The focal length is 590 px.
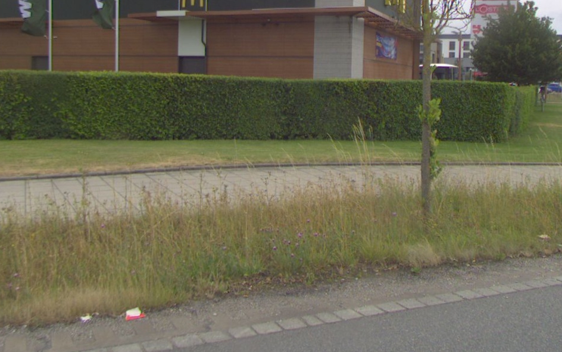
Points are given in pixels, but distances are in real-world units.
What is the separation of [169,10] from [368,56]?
8227 mm

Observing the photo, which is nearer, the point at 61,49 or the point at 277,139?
the point at 277,139

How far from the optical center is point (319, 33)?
73.1ft

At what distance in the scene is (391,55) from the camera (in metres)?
27.3

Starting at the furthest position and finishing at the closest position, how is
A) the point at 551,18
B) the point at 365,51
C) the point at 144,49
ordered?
the point at 551,18
the point at 144,49
the point at 365,51

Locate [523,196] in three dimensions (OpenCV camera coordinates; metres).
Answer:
(2.79, 0.22, 6.99)

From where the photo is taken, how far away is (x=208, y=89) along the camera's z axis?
1467 centimetres

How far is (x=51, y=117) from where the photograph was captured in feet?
45.0

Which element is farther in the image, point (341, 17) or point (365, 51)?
point (365, 51)

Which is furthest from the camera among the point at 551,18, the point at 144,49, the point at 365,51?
the point at 551,18

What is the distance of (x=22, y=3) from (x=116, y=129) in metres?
11.1

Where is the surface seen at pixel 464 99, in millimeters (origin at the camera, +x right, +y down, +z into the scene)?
(5179, -2086, 16742)

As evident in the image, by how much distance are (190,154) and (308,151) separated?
8.54 ft

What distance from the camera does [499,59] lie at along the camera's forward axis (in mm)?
36930

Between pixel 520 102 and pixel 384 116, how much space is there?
567 cm

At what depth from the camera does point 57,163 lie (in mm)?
9799

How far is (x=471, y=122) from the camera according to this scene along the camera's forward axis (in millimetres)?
16954

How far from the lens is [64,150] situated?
11391mm

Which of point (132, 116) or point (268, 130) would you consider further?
point (268, 130)

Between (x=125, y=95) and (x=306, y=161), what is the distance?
547 centimetres

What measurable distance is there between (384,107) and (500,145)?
125 inches

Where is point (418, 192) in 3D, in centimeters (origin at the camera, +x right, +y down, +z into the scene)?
(171, 19, 748)

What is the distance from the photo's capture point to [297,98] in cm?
1543
